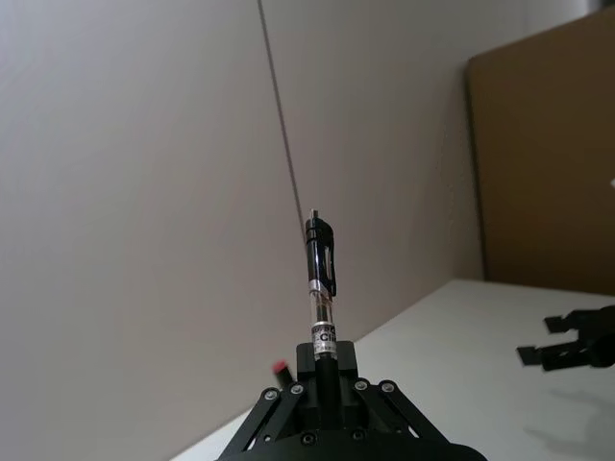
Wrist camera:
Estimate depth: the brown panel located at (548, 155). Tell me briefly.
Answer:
0.741 m.
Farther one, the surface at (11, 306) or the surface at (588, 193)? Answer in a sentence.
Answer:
The surface at (588, 193) is the farther one.
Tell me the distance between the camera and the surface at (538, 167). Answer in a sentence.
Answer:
I'd estimate 0.761 m.
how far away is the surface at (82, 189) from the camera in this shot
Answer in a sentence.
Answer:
That's 0.376 m.
